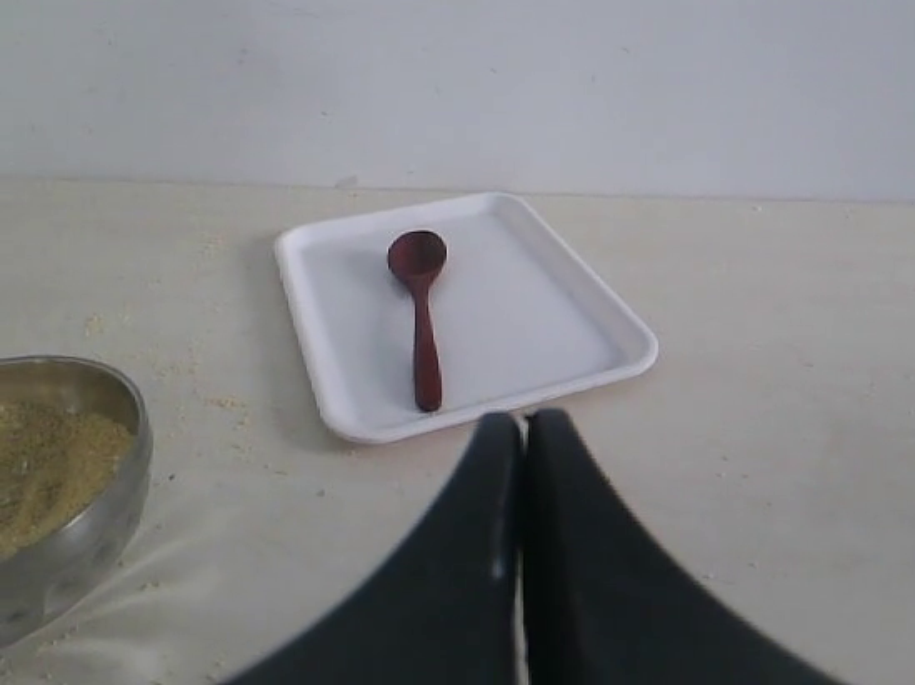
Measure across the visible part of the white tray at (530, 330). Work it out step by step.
Physical size ~ 19.5 cm
Edge pixels: (301, 345), (590, 270)
Size in pixels = sqrt((590 - 301)**2 + (345 - 270)**2) = 299 px
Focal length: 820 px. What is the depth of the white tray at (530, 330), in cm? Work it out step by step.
Distance = focal length * physical size / size in pixels = 820 * 19.5 / 299 = 53.5 cm
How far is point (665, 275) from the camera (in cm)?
57.6
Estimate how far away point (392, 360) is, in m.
0.486
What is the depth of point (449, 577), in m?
0.075
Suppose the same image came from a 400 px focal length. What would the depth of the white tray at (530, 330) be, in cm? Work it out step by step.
Distance = focal length * physical size / size in pixels = 400 * 19.5 / 299 = 26.1 cm
